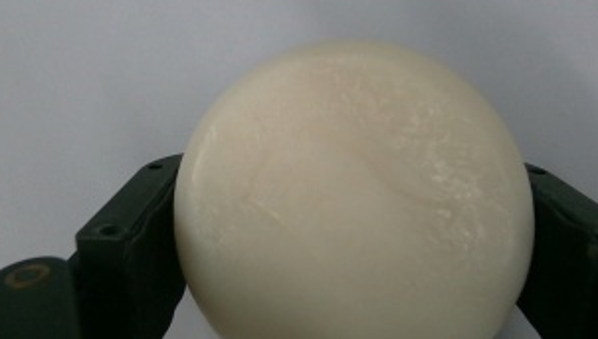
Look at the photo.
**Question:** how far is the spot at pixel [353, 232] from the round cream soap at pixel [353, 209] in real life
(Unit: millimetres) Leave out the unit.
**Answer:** 4

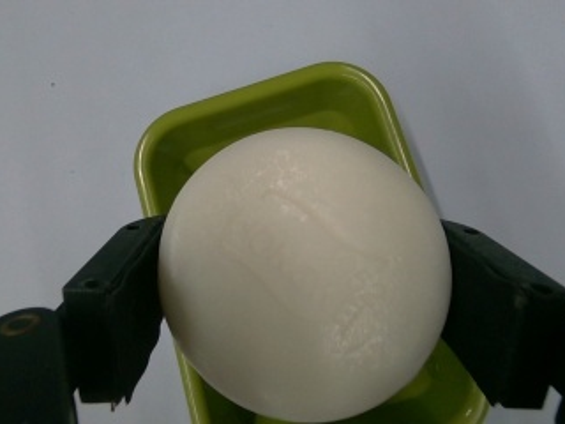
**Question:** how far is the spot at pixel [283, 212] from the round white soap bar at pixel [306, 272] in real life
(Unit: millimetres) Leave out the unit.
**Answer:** 12

